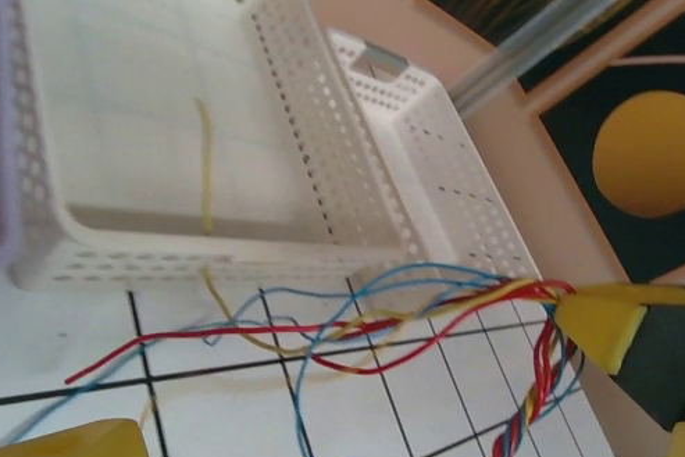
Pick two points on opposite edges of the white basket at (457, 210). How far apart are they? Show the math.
Actual size: about 28.7 cm
Edges: (355, 37), (472, 266)
Size in pixels = sqrt((472 - 355)^2 + (266 - 37)^2) = 257 px
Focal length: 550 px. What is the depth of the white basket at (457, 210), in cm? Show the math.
Distance from the camera = focal length * actual size / size in pixels = 550 * 28.7 / 257 = 61.4 cm
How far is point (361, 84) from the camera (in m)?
0.62
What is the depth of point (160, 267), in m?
0.31
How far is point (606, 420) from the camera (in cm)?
78.7
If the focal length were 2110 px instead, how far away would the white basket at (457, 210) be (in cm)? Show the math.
Distance from the camera = focal length * actual size / size in pixels = 2110 * 28.7 / 257 = 235.6 cm
